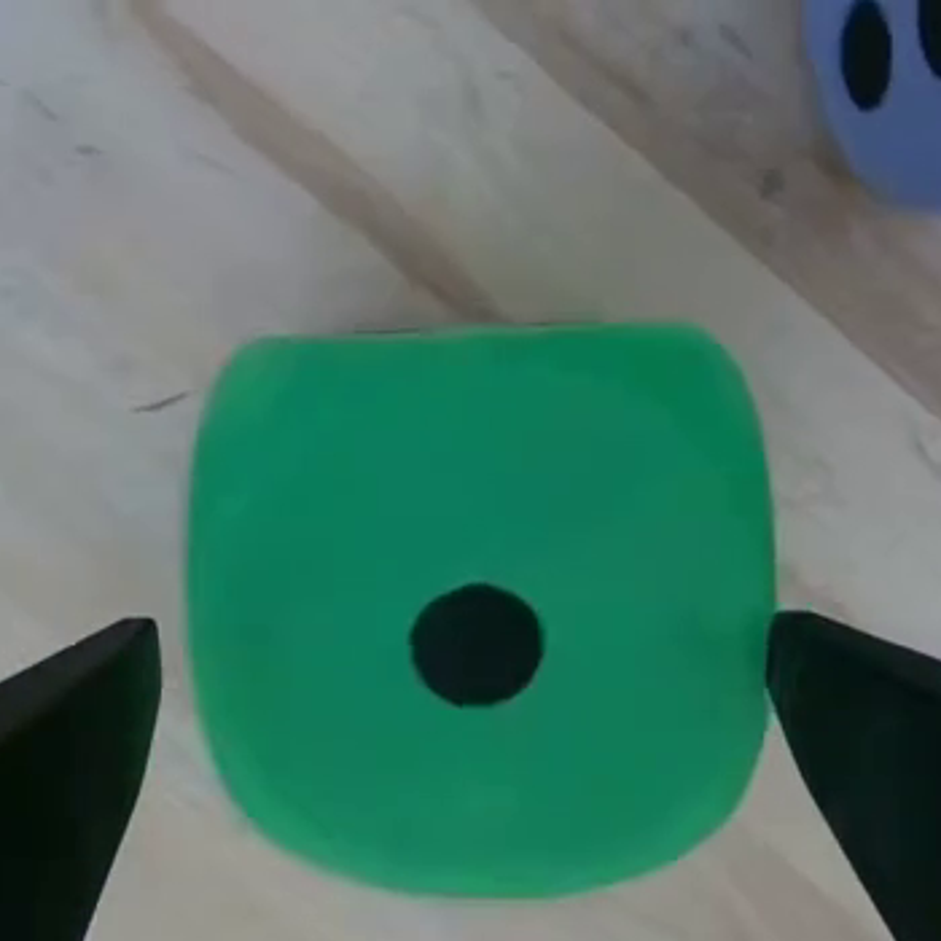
- What gripper opening do I need for the green die (cm)? Leave out the unit.
= 7.6
- What's the distance to the green die from the camera position (cm)? Leave out the unit.
= 11.2
